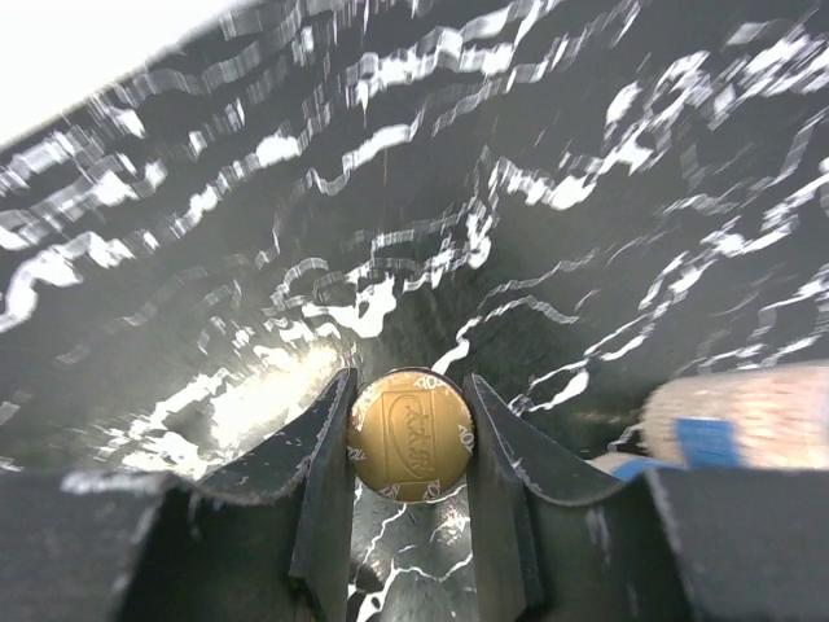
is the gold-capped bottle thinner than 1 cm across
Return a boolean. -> False
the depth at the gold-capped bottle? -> Around 10.8 cm
